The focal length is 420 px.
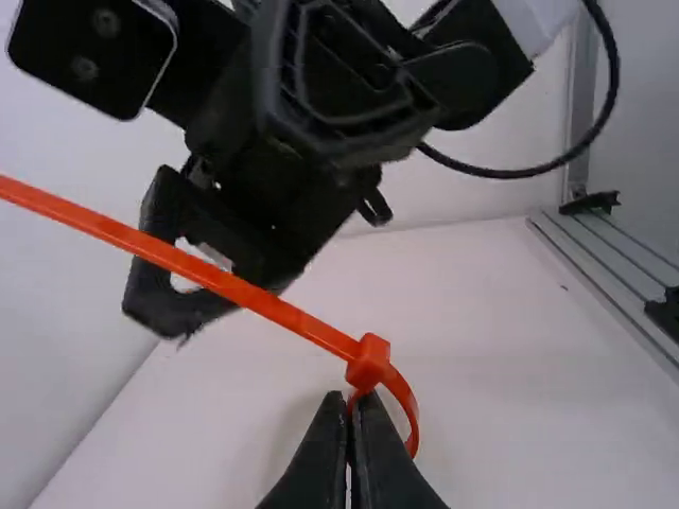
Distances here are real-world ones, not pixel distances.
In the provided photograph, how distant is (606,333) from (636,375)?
0.08 meters

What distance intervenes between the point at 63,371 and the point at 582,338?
63.7cm

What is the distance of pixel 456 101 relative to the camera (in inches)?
8.49

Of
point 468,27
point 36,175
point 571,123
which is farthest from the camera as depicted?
point 571,123

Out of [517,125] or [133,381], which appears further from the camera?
[517,125]

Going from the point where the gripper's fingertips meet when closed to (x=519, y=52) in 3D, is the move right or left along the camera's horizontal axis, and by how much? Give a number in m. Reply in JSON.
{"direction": "right", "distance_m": 0.092}

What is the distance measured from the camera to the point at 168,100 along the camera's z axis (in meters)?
0.17

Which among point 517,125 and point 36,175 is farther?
point 517,125

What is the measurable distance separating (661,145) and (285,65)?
904 millimetres

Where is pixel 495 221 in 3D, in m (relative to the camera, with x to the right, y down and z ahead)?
(0.326, -0.083, 0.917)

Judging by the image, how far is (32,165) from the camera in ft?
1.60

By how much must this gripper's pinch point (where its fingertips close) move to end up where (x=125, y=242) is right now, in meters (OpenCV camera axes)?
(-0.045, -0.038, -0.013)

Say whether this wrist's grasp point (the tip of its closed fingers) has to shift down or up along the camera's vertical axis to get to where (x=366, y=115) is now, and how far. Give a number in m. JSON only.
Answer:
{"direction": "up", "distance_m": 0.073}

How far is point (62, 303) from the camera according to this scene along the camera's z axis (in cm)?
50.3

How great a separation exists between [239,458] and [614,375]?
413mm

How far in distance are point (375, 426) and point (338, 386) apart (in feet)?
1.48

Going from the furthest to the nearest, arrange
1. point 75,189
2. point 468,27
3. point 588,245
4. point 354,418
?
point 588,245 → point 75,189 → point 468,27 → point 354,418

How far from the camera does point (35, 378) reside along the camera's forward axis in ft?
1.49

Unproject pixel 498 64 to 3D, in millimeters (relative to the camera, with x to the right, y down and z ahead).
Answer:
(79, -103, 218)

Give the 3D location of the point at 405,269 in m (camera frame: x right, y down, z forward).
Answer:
(0.106, 0.021, 0.769)

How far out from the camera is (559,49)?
0.76m

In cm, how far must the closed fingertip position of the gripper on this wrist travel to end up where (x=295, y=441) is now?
37.9

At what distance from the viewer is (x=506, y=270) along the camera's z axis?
706mm

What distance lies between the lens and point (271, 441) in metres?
0.44

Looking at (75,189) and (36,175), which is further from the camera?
(75,189)

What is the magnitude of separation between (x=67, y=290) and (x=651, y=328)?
0.71 m

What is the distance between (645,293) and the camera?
1.720 ft
